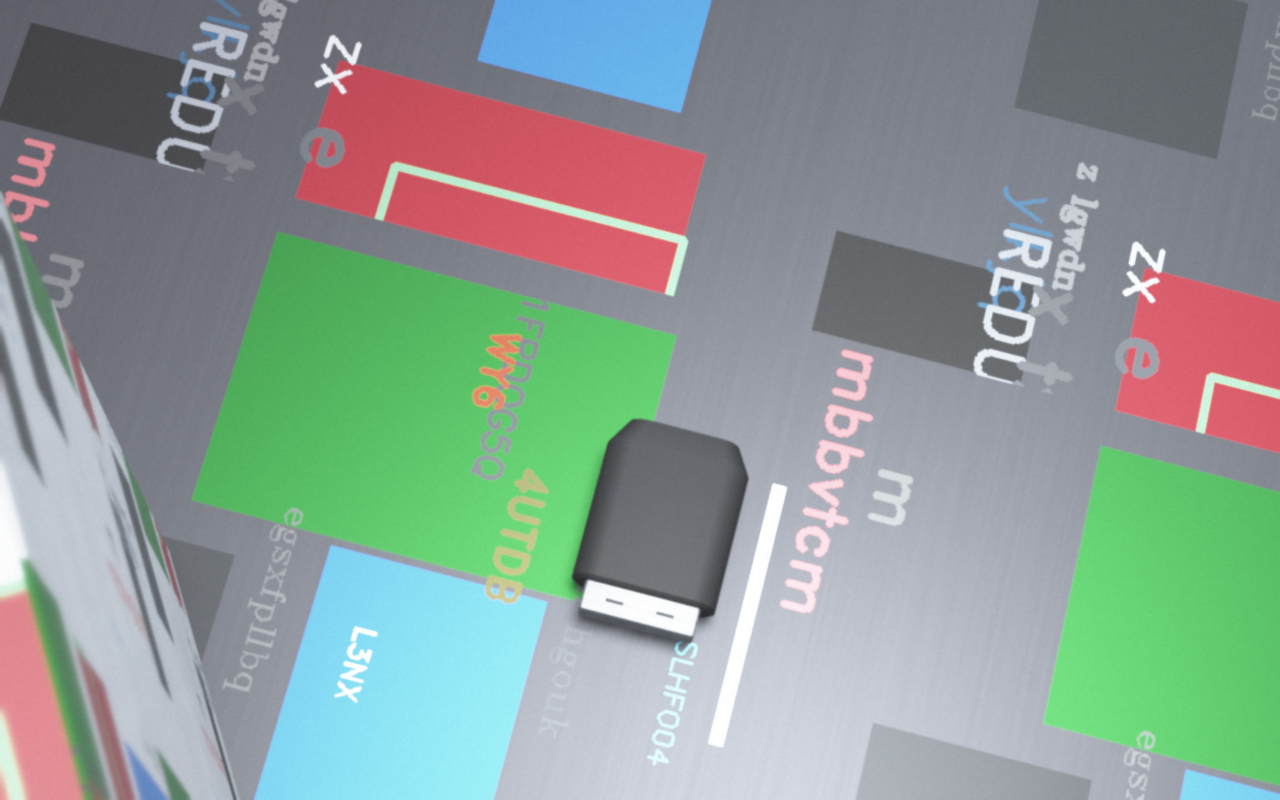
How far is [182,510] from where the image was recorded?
0.563m

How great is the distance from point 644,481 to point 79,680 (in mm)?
298

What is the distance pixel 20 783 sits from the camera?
0.242 meters

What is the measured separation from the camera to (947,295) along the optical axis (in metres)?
0.588

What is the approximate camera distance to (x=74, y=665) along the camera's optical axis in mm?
265

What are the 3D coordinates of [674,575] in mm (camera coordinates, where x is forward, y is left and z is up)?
(551, -7, -37)

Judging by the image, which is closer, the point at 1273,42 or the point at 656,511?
the point at 656,511

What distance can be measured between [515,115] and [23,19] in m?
0.114

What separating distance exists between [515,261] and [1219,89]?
6.63 inches

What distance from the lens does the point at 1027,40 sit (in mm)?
608

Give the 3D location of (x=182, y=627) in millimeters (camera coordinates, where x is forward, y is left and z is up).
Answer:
(518, 90, -45)

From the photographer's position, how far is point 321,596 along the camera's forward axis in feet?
1.834

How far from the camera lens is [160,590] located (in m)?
0.476

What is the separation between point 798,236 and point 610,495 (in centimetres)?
7.9

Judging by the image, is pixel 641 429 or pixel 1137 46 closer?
pixel 641 429

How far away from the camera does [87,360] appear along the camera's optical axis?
572 millimetres

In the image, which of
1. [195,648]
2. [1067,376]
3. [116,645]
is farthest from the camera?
[1067,376]
